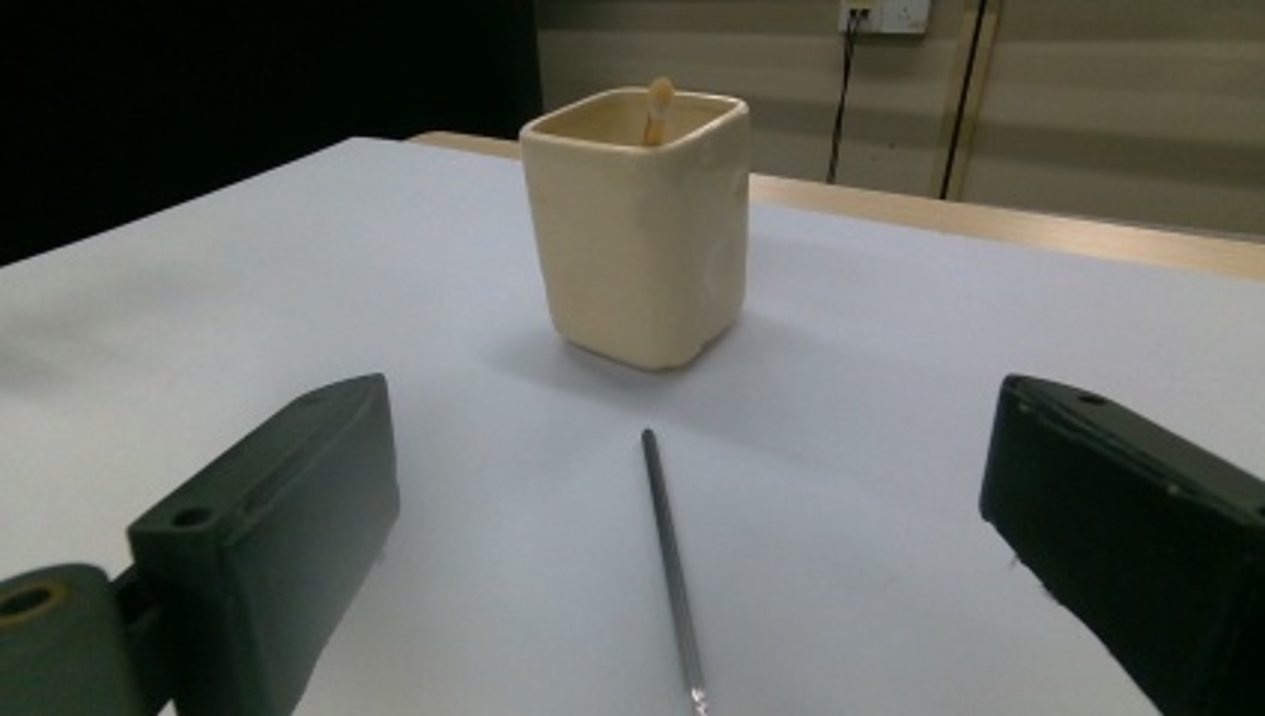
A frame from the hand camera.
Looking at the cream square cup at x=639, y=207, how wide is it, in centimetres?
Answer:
9.8
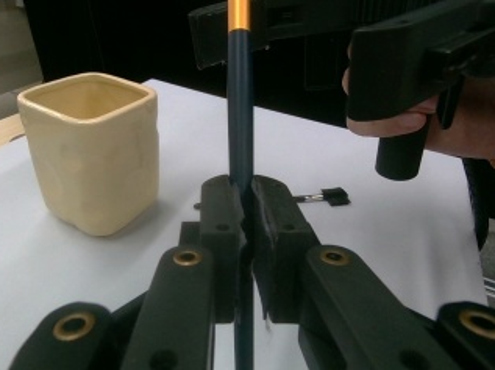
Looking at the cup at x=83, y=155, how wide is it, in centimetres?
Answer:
9.9
